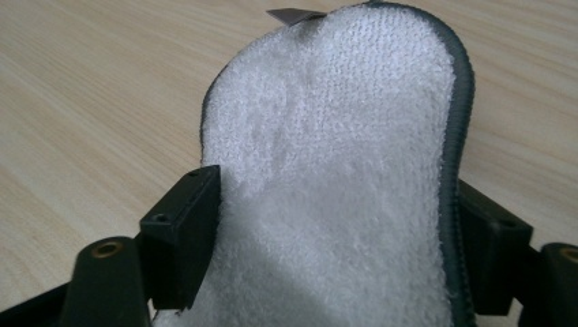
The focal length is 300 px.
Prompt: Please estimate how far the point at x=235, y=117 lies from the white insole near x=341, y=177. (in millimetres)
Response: About 42 millimetres

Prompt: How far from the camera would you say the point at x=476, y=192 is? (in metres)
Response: About 0.078 metres

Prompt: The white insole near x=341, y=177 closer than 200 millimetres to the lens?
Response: Yes

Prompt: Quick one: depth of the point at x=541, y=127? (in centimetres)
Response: About 11.5 centimetres

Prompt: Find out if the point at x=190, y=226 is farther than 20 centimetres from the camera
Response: No

